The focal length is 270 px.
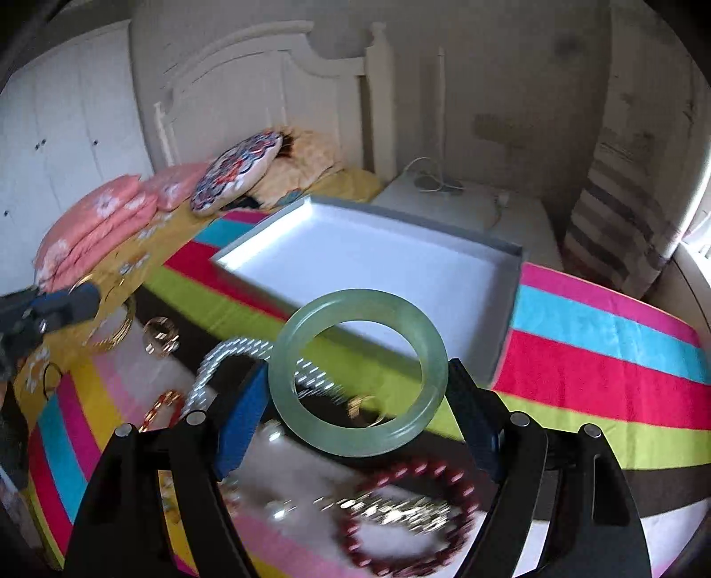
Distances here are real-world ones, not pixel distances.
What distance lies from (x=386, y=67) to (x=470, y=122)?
1.027 ft

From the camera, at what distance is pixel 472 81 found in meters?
0.576

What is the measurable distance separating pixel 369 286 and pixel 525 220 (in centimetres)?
60.0

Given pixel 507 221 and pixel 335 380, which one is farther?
pixel 507 221

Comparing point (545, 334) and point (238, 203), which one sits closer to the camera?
point (545, 334)

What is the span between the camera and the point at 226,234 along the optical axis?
37.2 centimetres

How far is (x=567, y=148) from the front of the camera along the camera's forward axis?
1.856ft

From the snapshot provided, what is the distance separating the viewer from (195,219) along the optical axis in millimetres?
817

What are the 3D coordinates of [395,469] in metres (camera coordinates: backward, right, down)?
(-0.137, 0.022, 0.103)

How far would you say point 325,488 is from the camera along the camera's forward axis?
134 millimetres

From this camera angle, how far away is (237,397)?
3.29 inches

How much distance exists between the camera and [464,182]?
80.1 centimetres

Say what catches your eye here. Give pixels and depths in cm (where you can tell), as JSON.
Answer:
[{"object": "pale green jade bangle", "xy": [285, 391]}, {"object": "grey box", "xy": [505, 320]}, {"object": "striped cloth", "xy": [600, 351]}, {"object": "dark red bead bracelet", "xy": [466, 507]}, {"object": "patterned cushion", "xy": [236, 171], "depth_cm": 66.3}, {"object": "pearl necklace", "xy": [231, 351]}]

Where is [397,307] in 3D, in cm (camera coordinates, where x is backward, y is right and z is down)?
(-12.3, 1.8, 0.6)

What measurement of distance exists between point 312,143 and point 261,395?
0.945 metres

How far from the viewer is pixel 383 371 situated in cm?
19.6

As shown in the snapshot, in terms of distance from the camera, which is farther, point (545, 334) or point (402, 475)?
point (545, 334)

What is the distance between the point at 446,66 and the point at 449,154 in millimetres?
307
